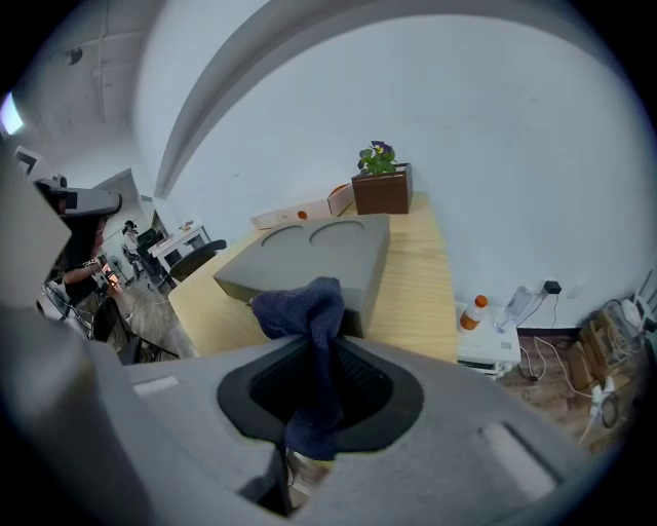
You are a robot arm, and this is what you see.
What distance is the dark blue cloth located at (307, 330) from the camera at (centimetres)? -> approx. 10.0 centimetres
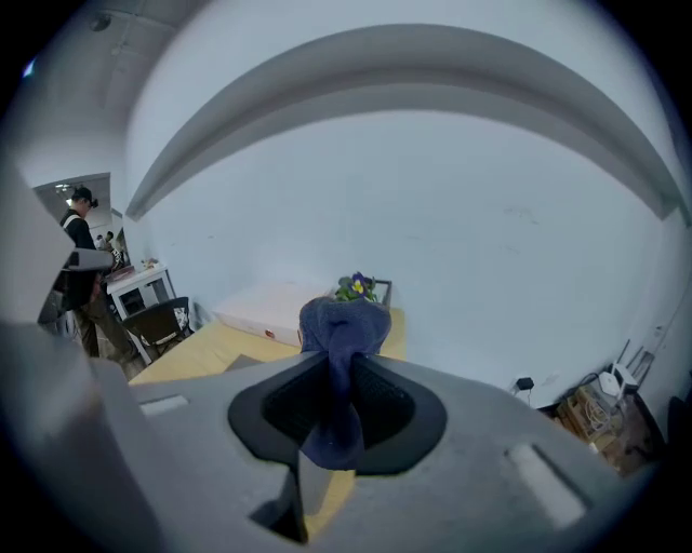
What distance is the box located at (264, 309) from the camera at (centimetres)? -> approx. 43.0 centimetres
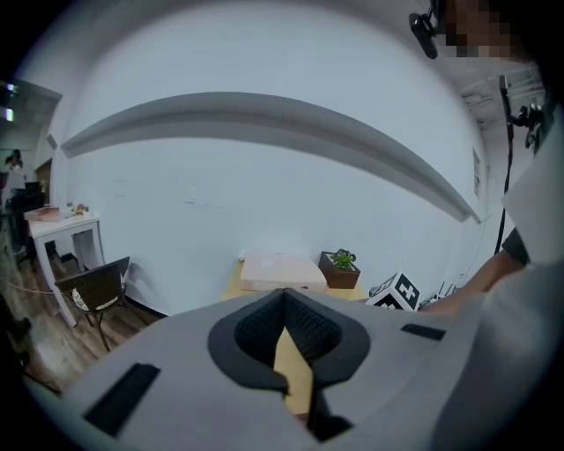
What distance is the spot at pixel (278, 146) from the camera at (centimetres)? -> approx. 57.4 centimetres
